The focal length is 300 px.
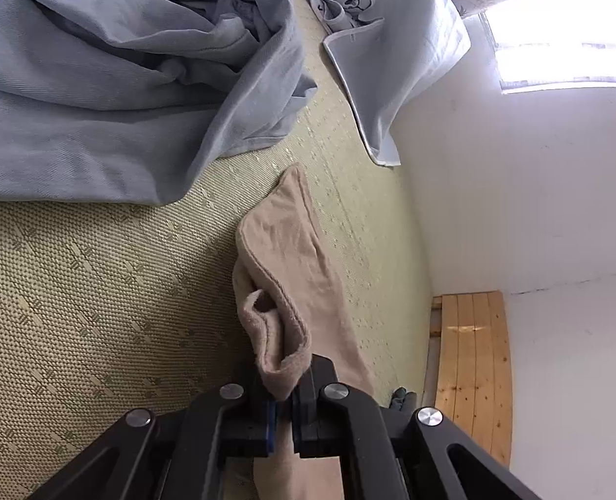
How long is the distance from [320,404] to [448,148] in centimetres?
137.1

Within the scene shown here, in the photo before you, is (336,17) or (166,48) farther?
(336,17)

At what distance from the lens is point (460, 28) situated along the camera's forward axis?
72.8cm

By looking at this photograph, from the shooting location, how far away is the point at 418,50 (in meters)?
0.673

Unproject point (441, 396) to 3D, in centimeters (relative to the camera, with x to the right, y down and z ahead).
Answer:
(63.9, 67.8, 119.5)

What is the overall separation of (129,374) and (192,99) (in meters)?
0.205

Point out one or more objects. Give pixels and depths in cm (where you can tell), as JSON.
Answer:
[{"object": "large crumpled blue-grey garment", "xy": [39, 86]}, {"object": "woven mat", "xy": [39, 306], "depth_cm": 11.0}, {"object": "beige garment", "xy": [285, 267], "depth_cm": 30.9}]

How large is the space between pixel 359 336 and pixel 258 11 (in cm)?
48.4

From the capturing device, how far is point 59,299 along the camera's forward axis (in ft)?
0.398

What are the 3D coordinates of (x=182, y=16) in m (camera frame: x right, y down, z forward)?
(-0.097, -0.192, 0.175)

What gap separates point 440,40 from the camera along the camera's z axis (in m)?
0.687

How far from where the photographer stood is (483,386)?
113.8cm

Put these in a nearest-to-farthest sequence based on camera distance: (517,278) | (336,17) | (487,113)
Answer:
1. (336,17)
2. (487,113)
3. (517,278)

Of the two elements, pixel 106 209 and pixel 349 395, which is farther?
pixel 106 209

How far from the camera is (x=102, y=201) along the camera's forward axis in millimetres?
139

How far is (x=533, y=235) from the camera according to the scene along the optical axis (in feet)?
4.150

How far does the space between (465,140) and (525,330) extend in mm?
1051

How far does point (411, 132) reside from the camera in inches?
47.24
